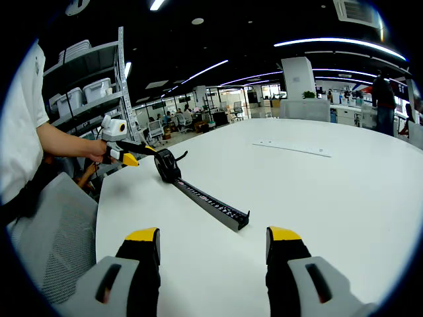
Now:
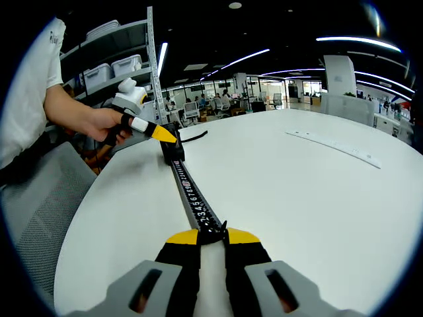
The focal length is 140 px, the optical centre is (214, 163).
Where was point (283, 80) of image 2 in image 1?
[242, 88]
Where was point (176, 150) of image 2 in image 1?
[174, 171]
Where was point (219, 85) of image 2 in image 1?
[180, 100]
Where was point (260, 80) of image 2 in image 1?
[219, 90]
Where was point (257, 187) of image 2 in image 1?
[243, 186]
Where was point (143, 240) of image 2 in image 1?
[182, 235]
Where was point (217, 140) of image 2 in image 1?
[197, 158]
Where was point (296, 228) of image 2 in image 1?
[274, 203]
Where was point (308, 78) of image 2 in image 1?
[266, 82]
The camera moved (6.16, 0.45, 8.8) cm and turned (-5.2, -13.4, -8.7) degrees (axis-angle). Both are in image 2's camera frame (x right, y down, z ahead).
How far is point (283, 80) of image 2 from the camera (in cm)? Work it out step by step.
In image 1: (242, 88)
Lens distortion: too large to triangulate
Depth ≈ 505.8 cm
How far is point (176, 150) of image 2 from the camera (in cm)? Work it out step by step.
In image 1: (174, 171)
Lens distortion: small
Corrected for the turn = (174, 171) rotated by (5.2, 13.4, 8.7) degrees = (208, 155)
Parallax in x = 208 - 176 = 32 px
Pixels from centre = 208 - 214 = -6 px
Depth = (focal length · move right - pixels from centre · move ahead) / parallax = (140 · 6.16 - (-6) · 8.8) / 32 = (862.4 - (-52.8)) / 32 = 915.2 / 32 = 28.6 cm
